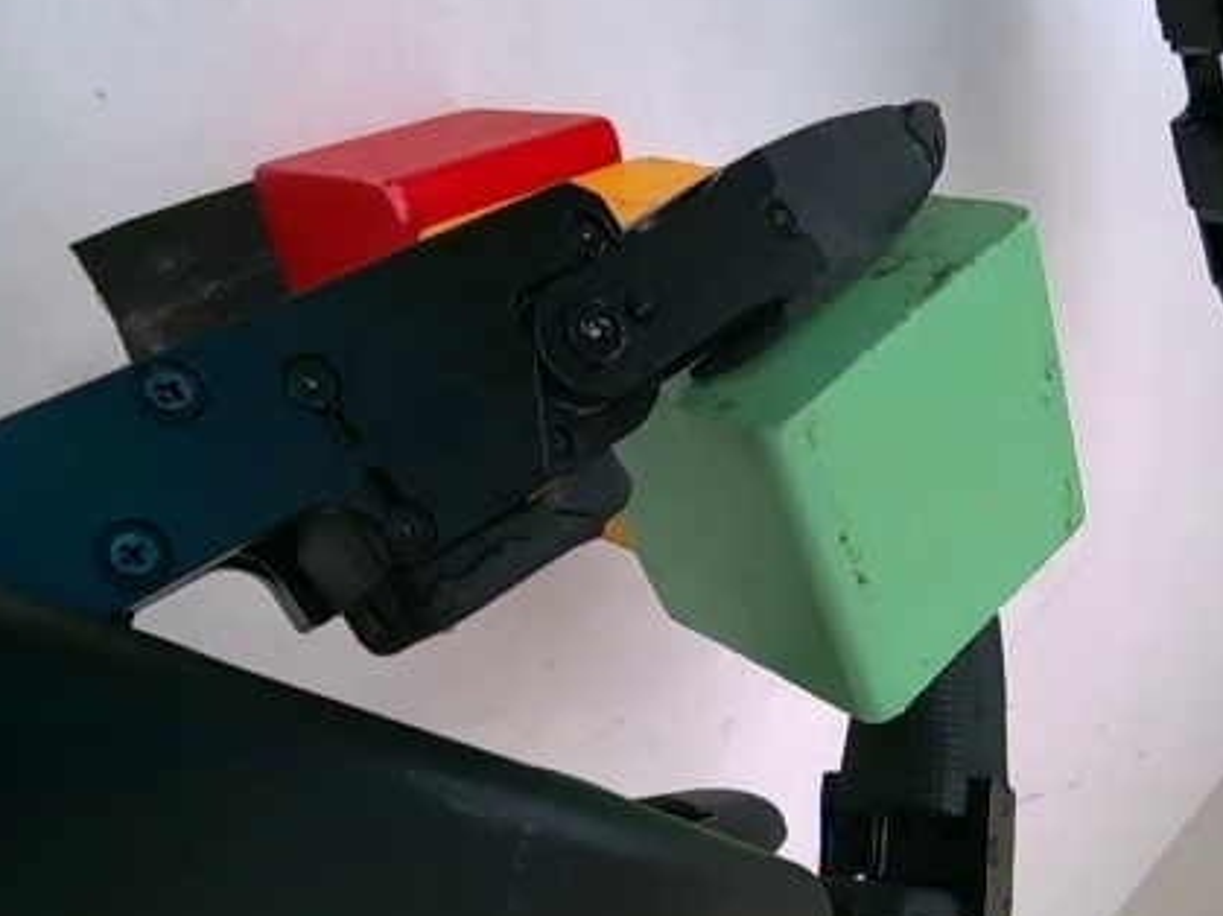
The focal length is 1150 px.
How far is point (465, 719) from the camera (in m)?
0.283
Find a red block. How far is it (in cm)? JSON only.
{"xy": [351, 202], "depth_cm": 18.4}
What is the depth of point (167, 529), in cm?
7.1
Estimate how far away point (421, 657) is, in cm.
26.7
